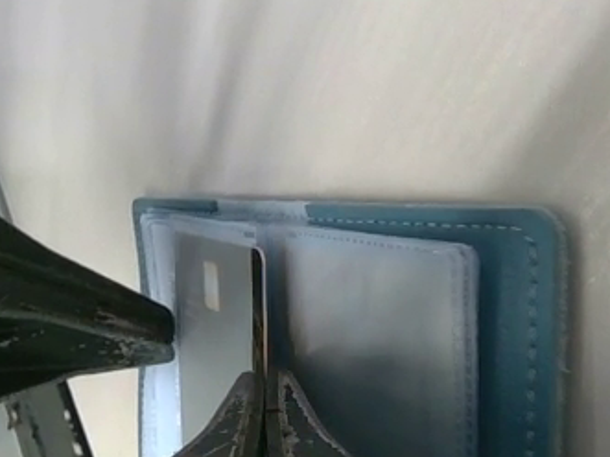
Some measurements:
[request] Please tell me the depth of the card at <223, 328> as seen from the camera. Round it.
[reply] ~17 cm.
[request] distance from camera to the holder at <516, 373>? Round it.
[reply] ~10 cm.
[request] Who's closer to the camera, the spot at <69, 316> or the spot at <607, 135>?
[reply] The spot at <607, 135>.
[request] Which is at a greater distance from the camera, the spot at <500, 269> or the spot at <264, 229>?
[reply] The spot at <264, 229>.
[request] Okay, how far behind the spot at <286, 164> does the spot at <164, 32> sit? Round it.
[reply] ~4 cm.
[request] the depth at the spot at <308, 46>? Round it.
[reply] ~14 cm.
